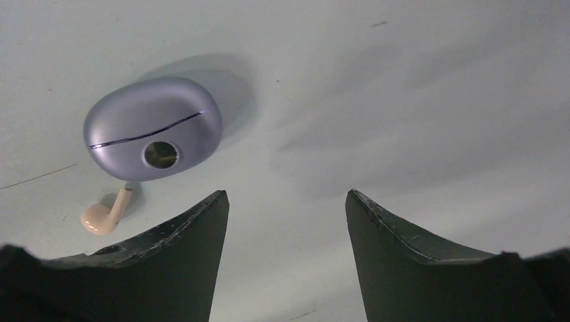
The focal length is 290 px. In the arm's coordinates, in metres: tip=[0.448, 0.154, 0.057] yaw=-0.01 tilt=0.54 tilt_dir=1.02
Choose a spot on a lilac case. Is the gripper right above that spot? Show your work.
Lilac case: pixel (152, 127)
Spot straight below the gripper: (268, 163)
Error right in the picture ~ -0.059 m
Error up in the picture ~ 0.036 m
Picture right, in the arm's axes = (cos(yaw), sin(yaw)) = (cos(-0.01), sin(-0.01)) = (1.000, -0.010)
Picture up, in the arm's axes = (-sin(yaw), cos(yaw)) = (0.010, 1.000)
Move = error right * picture right + error up * picture up = -0.059 * (1.000, -0.010) + 0.036 * (0.010, 1.000) = (-0.059, 0.037) m
New position = tip + move = (0.448, 0.154) + (-0.059, 0.037) = (0.389, 0.191) m
Distance to move = sqrt((-0.059)**2 + 0.037**2) = 0.070 m
Lined up (within 0.02 m)? 0.070 >= 0.02, so no
